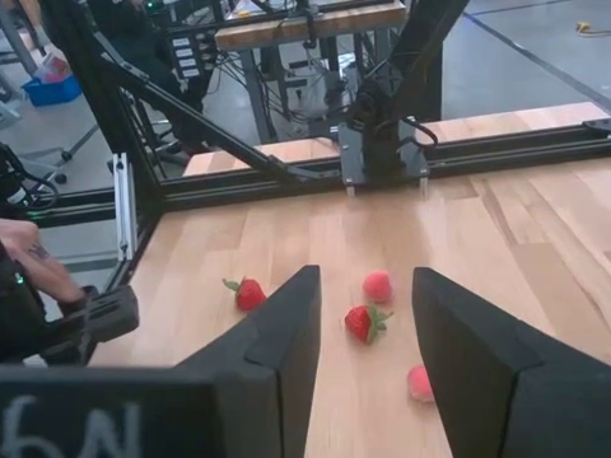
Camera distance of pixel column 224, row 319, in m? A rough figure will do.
Roughly 0.46 meters
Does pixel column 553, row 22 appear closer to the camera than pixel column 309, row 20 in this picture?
No
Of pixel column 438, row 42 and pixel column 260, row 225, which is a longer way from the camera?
Pixel column 260, row 225
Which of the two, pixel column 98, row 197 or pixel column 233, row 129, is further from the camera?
Pixel column 233, row 129
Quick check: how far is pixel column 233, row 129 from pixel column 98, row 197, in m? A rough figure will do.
Roughly 2.24 meters
